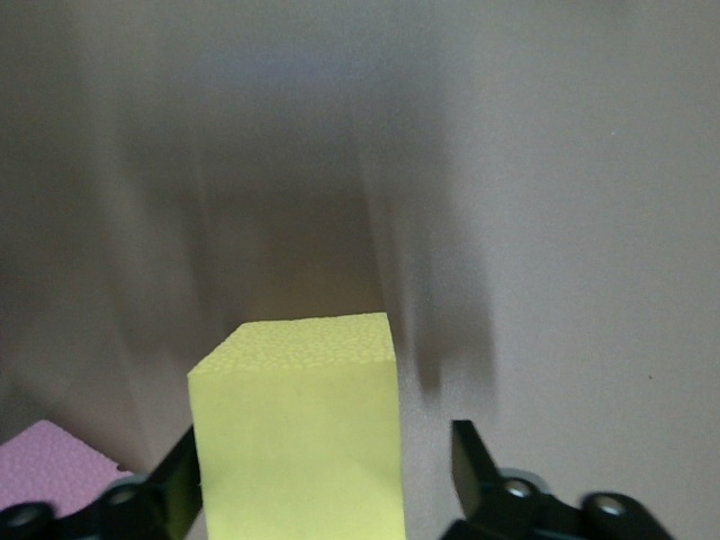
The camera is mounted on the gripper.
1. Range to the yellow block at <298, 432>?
4.5 inches
